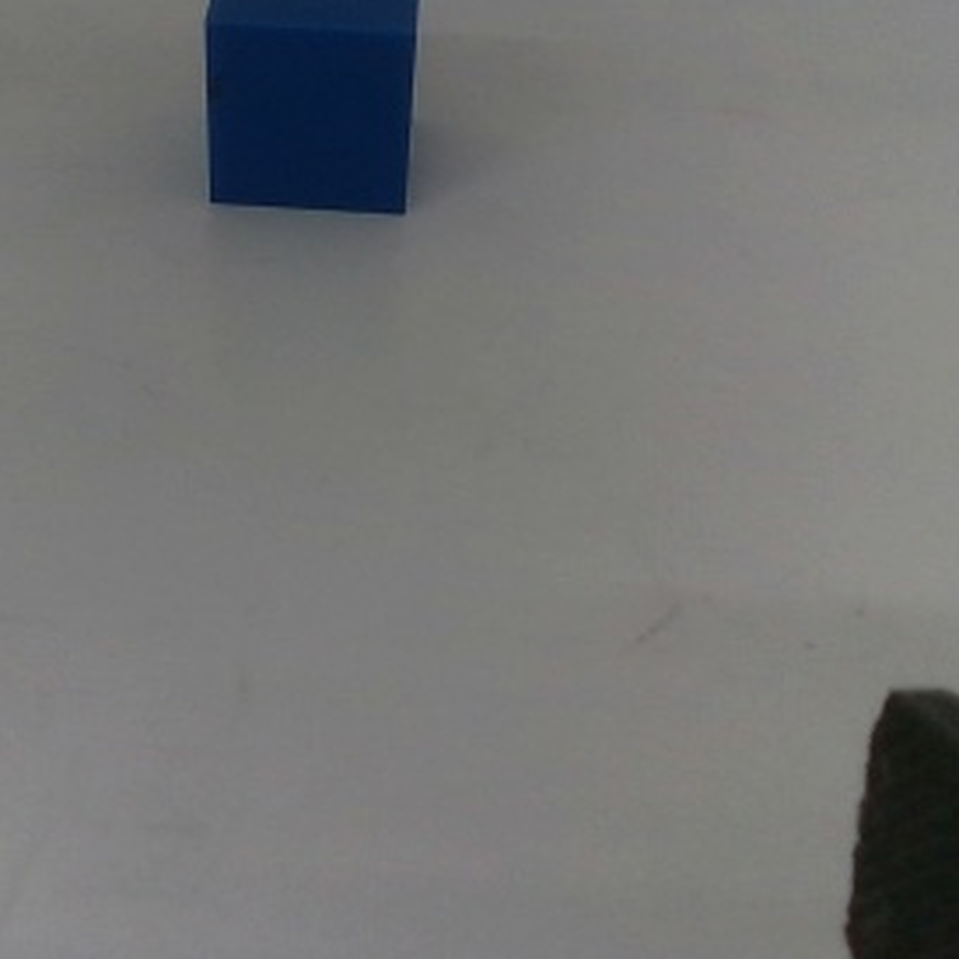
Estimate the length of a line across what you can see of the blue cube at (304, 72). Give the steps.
True span ~ 4.9 cm
Edge pixels: (208, 67), (411, 79)
Apparent span = sqrt((411 - 208)**2 + (79 - 67)**2) = 203 px
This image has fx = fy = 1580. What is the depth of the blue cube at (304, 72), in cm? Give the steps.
Distance = focal length * true span / apparent span = 1580 * 4.9 / 203 = 38.1 cm
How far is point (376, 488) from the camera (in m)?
0.34
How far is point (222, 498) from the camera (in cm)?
33.2
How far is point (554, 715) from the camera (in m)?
0.29
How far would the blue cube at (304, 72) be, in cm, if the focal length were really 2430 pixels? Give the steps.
Distance = focal length * true span / apparent span = 2430 * 4.9 / 203 = 58.7 cm
